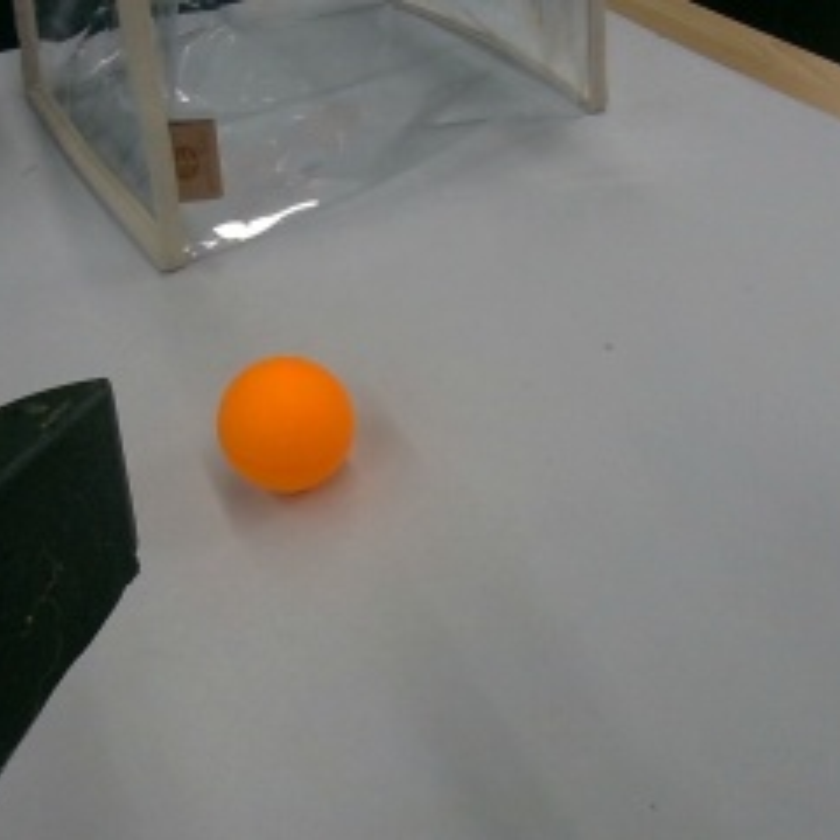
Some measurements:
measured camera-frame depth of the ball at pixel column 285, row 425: 0.212m
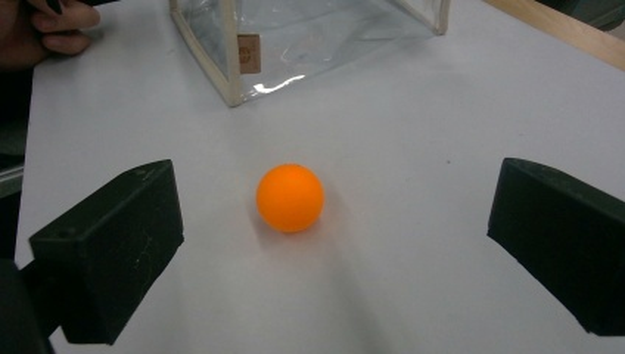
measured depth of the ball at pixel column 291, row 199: 0.176m
